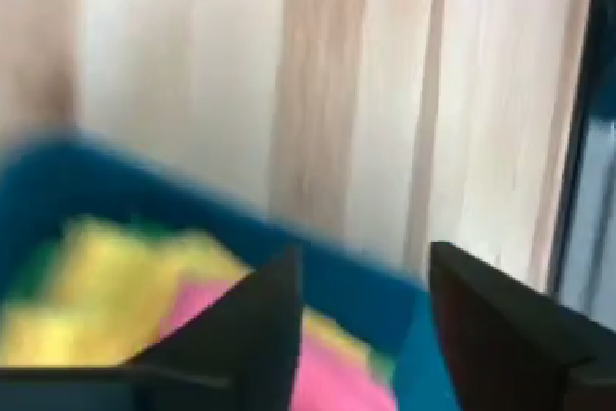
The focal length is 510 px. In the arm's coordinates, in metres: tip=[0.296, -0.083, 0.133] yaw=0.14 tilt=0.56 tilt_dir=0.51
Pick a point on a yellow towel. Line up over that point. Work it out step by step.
Yellow towel: pixel (114, 290)
Going straight down, the gripper lands at: (182, 179)
Gap right in the picture: about -0.039 m
Gap up in the picture: about -0.027 m
Picture right, in the arm's axes = (cos(yaw), sin(yaw)) = (cos(0.14), sin(0.14)) = (0.990, 0.140)
Picture up, in the arm's axes = (-sin(yaw), cos(yaw)) = (-0.140, 0.990)
Move = gap right * picture right + gap up * picture up = -0.039 * (0.990, 0.140) + (-0.027) * (-0.140, 0.990) = (-0.035, -0.032) m
Target = tip + move = (0.296, -0.083) + (-0.035, -0.032) = (0.261, -0.115) m
Length of the move = sqrt((-0.035)^2 + (-0.032)^2) = 0.047 m
Lined up before the move (within 0.02 m)? 0.047 >= 0.02, so no
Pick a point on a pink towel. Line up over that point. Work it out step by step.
Pink towel: pixel (335, 402)
Going straight down, the gripper lands at: (182, 179)
Gap right in the picture: about 0.037 m
Gap up in the picture: about -0.082 m
Picture right, in the arm's axes = (cos(yaw), sin(yaw)) = (cos(0.14), sin(0.14)) = (0.990, 0.140)
Picture up, in the arm's axes = (-sin(yaw), cos(yaw)) = (-0.140, 0.990)
Move = gap right * picture right + gap up * picture up = 0.037 * (0.990, 0.140) + (-0.082) * (-0.140, 0.990) = (0.048, -0.076) m
Target = tip + move = (0.296, -0.083) + (0.048, -0.076) = (0.344, -0.159) m
Length of the move = sqrt(0.048^2 + (-0.076)^2) = 0.090 m
Lined up before the move (within 0.02 m)? 0.090 >= 0.02, so no
